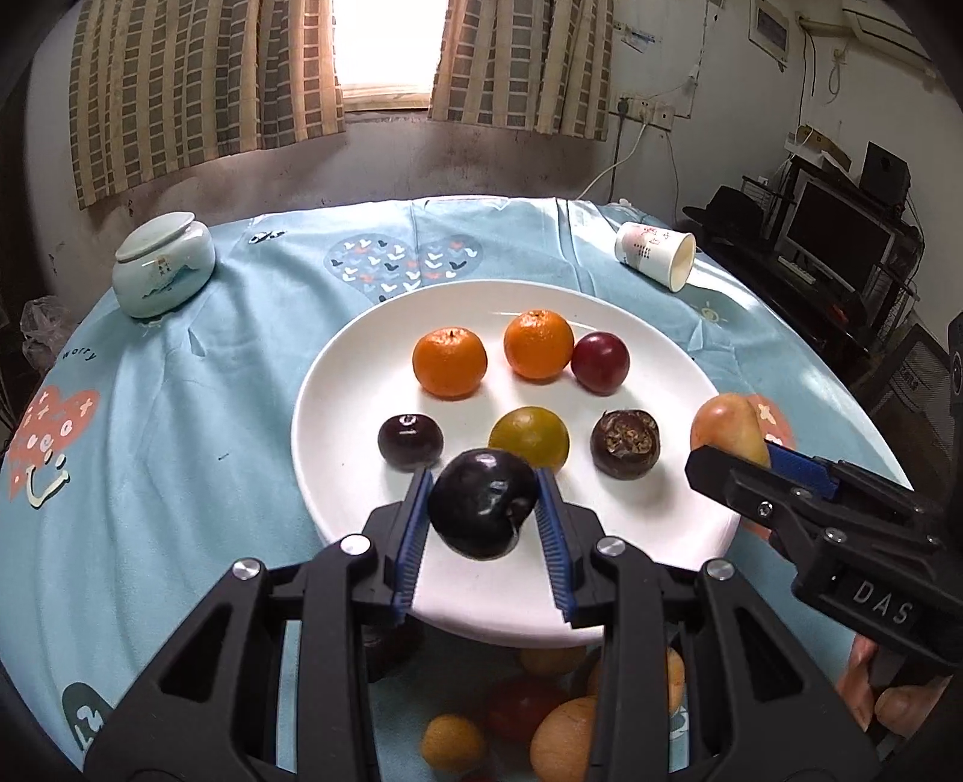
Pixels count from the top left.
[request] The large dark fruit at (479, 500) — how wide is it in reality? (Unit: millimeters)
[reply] Around 29 millimeters.
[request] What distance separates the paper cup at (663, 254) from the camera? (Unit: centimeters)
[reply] Around 35 centimeters.
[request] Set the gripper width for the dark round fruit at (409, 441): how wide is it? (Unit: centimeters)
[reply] Around 3 centimeters.
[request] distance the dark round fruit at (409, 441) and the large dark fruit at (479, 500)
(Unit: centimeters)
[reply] Around 8 centimeters.
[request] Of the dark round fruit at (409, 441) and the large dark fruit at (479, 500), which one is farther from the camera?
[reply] The dark round fruit.
